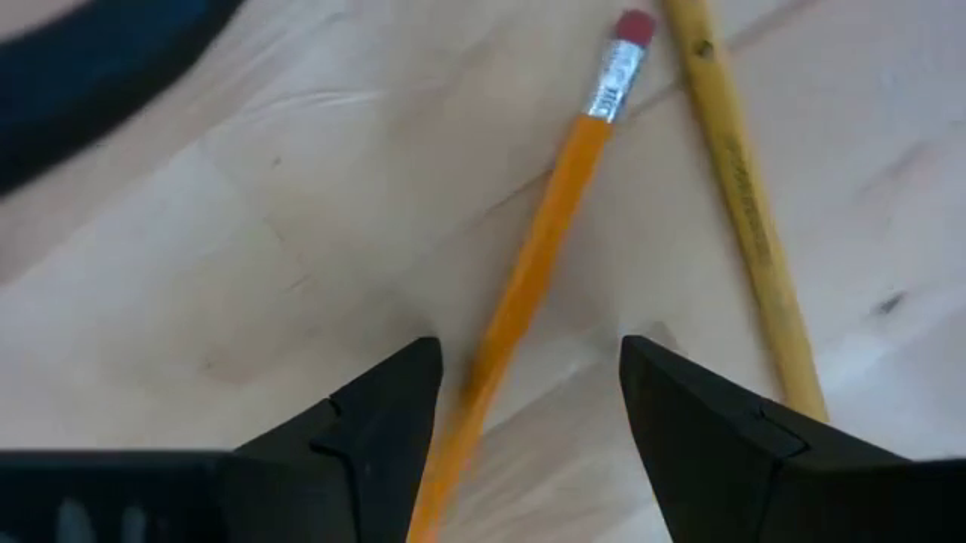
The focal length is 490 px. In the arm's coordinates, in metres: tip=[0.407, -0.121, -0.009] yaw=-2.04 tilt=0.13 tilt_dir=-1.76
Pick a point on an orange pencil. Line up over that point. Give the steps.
Orange pencil: at (529, 287)
Where the gripper would land: (532, 361)
Error right in the picture: about -0.002 m
Error up in the picture: about 0.019 m
Picture right, in the arm's axes = (cos(yaw), sin(yaw)) = (cos(-2.04), sin(-2.04)) = (-0.452, -0.892)
Picture up, in the arm's axes = (-sin(yaw), cos(yaw)) = (0.892, -0.452)
Move = error right * picture right + error up * picture up = -0.002 * (-0.452, -0.892) + 0.019 * (0.892, -0.452) = (0.018, -0.007) m
New position = tip + move = (0.407, -0.121) + (0.018, -0.007) = (0.425, -0.128) m
Length of the move = sqrt(0.018^2 + (-0.007)^2) = 0.019 m
Lined up already (within 0.02 m)? 0.019 < 0.02, so yes
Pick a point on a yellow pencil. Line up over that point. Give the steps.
Yellow pencil: at (740, 198)
Where the gripper would land: (532, 361)
Error right in the picture: about 0.040 m
Error up in the picture: about 0.037 m
Picture right, in the arm's axes = (cos(yaw), sin(yaw)) = (cos(-2.04), sin(-2.04)) = (-0.452, -0.892)
Picture up, in the arm's axes = (-sin(yaw), cos(yaw)) = (0.892, -0.452)
Move = error right * picture right + error up * picture up = 0.040 * (-0.452, -0.892) + 0.037 * (0.892, -0.452) = (0.015, -0.052) m
New position = tip + move = (0.407, -0.121) + (0.015, -0.052) = (0.422, -0.173) m
Length of the move = sqrt(0.015^2 + (-0.052)^2) = 0.054 m
Lined up already (within 0.02 m)? 0.054 >= 0.02, so no
